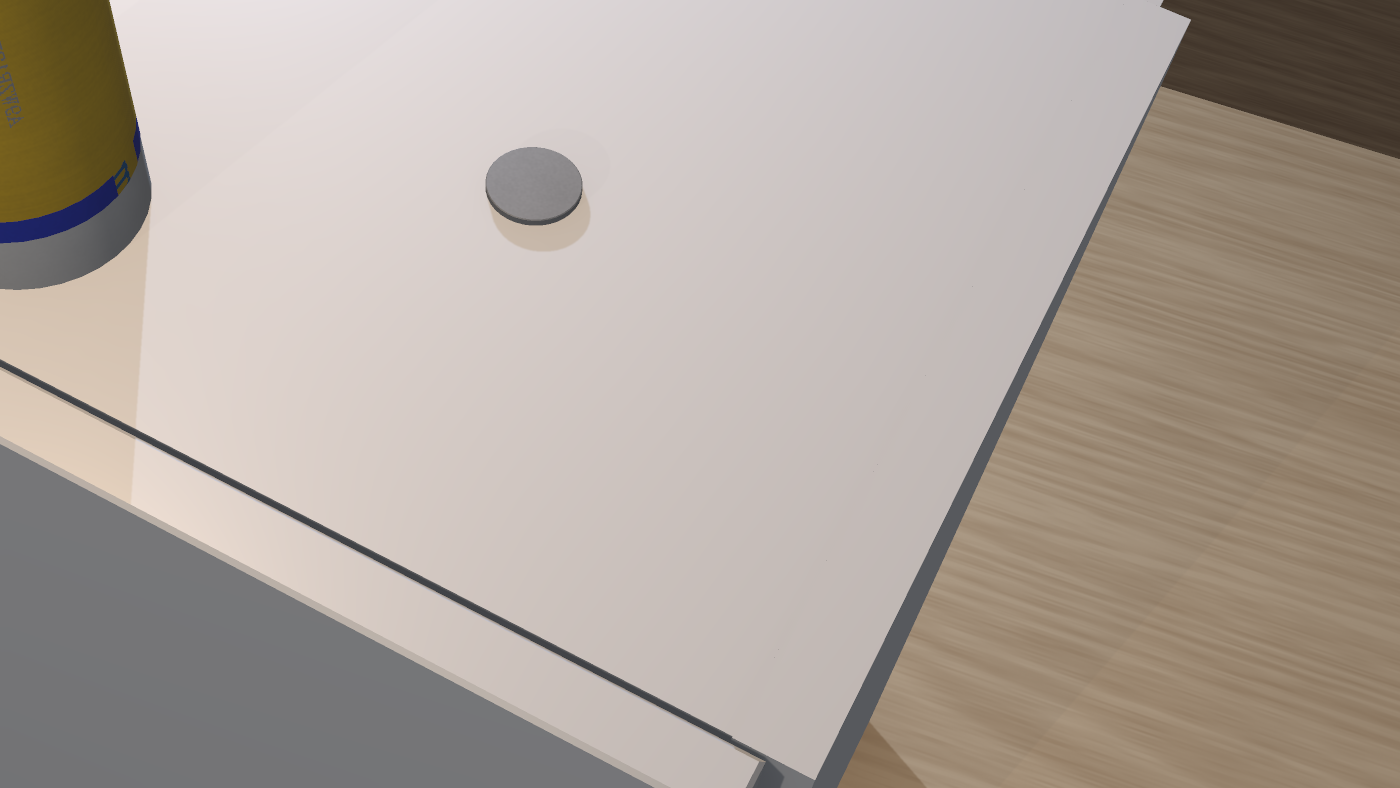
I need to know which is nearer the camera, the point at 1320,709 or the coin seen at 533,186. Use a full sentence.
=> Measured from the camera, the closer of the point at 1320,709 and the coin seen at 533,186 is the coin seen at 533,186.
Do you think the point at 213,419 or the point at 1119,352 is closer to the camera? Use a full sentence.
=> For the point at 213,419 versus the point at 1119,352, closer to the camera is the point at 213,419.
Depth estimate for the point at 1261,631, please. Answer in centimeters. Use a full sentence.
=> The point at 1261,631 appears at a camera distance of 83.3 cm.
